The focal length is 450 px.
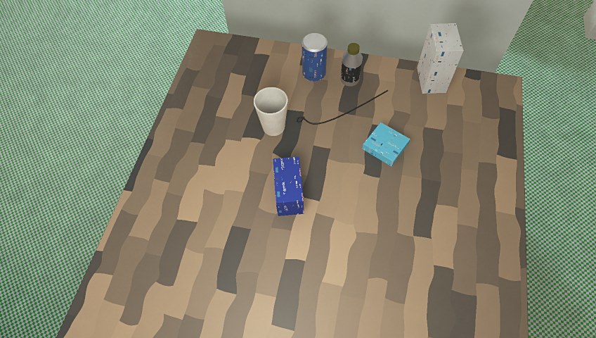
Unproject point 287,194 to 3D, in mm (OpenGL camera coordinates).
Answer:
(-24, -57, -1000)

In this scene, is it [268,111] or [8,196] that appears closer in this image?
[268,111]

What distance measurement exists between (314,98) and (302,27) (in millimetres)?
476

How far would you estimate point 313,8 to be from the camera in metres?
1.499

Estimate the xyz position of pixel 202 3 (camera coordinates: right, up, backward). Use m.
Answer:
(-0.521, 0.896, -2.454)

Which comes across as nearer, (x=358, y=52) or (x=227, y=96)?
(x=358, y=52)

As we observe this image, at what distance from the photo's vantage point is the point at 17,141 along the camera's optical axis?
2.039 metres

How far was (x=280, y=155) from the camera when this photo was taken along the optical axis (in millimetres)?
1137

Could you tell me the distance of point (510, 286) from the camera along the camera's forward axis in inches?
37.94

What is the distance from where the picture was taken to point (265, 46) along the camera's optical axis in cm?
132.0

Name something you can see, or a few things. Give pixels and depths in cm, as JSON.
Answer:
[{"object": "cup", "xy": [271, 105], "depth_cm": 115.0}, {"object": "box", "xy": [439, 58], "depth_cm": 110.3}]

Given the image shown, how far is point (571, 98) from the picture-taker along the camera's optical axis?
6.859ft

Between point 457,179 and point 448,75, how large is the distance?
27.4 centimetres

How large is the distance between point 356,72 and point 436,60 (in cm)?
20.4

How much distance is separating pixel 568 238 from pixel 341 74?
3.925 feet

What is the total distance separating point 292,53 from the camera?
1.304 metres

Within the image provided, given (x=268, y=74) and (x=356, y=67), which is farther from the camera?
(x=268, y=74)

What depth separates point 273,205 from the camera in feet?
3.509
